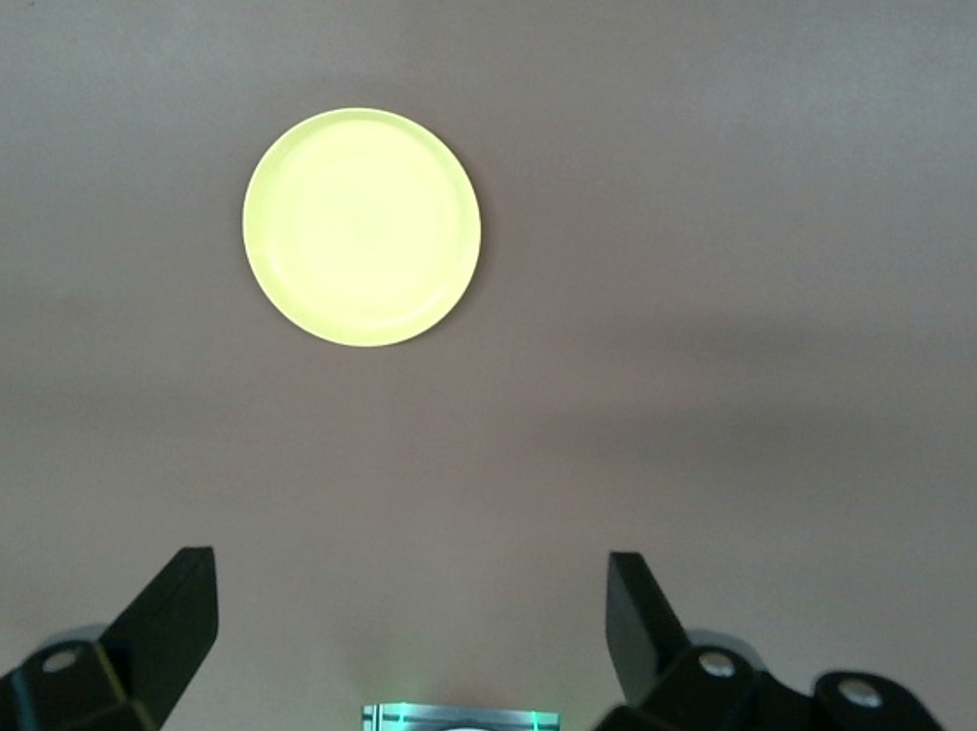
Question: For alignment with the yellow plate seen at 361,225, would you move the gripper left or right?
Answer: From what I can see, left.

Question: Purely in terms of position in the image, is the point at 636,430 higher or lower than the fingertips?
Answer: The point at 636,430 is higher in the image.

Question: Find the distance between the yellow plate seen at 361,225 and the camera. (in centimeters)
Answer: Around 53.1 centimetres.

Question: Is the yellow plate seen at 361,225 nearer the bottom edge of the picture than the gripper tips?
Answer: No.

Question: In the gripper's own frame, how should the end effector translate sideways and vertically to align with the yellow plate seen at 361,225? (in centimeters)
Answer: Move the gripper 6.6 centimetres left and 9.7 centimetres up.

